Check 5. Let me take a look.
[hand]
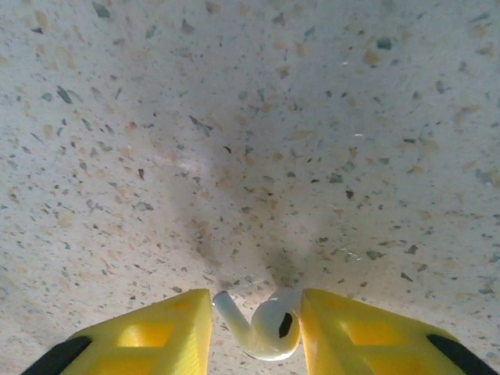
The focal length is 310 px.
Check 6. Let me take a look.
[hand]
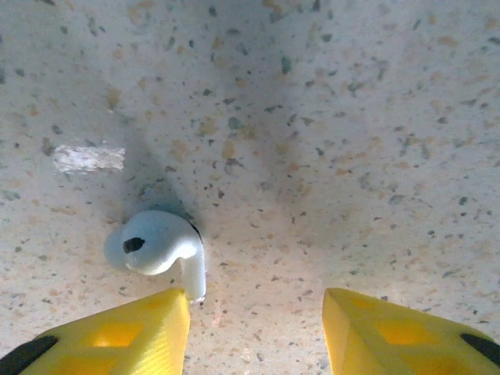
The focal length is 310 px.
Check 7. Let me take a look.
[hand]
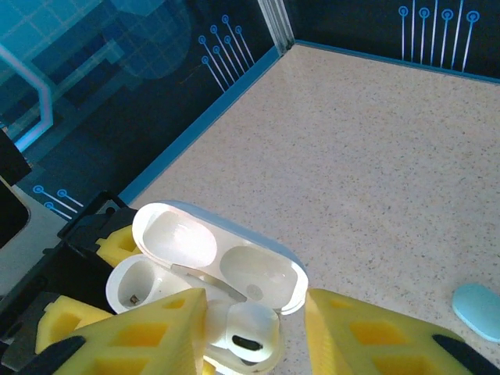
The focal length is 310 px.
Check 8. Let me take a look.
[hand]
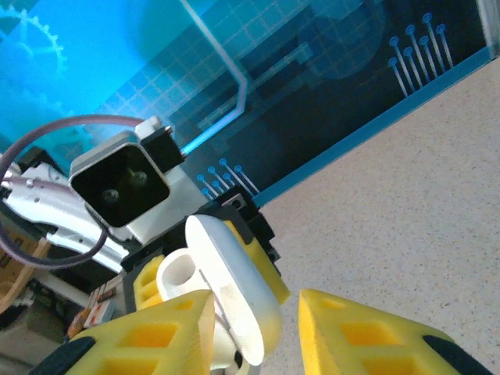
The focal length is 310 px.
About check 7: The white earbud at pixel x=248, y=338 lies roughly 11 mm from the fingertips.
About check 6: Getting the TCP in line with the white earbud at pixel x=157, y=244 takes 23 mm to the left and 30 mm up.
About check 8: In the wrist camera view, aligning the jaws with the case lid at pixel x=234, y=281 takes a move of 7 mm to the left and 3 mm up.
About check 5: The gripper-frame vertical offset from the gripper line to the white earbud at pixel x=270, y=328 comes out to 2 mm down.
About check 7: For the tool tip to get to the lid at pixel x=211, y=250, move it 14 mm to the left, 13 mm up and 10 mm forward.
